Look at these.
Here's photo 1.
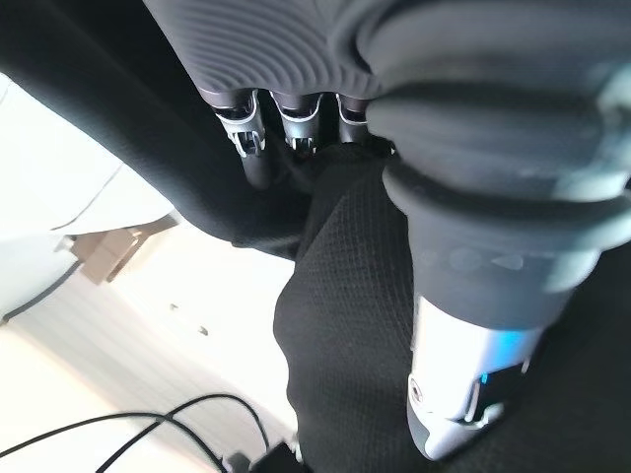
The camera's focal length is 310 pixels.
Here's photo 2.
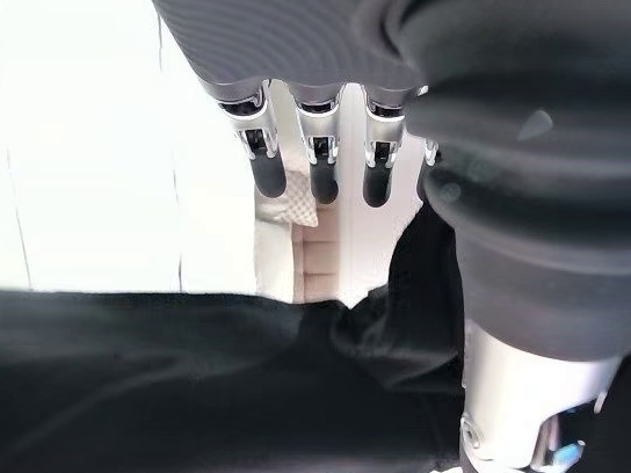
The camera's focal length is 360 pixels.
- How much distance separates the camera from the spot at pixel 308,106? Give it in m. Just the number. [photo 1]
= 0.119
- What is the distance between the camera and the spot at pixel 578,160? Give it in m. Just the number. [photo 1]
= 0.050
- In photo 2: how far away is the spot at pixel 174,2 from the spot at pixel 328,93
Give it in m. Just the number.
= 0.075
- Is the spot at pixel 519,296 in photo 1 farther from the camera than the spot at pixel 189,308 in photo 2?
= no
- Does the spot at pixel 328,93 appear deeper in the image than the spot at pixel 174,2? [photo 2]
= yes
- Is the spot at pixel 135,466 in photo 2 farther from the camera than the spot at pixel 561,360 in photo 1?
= yes
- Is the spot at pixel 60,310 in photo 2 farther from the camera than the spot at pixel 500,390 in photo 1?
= yes
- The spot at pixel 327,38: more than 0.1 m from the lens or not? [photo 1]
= no
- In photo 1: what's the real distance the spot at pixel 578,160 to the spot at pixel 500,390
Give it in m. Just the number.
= 0.058
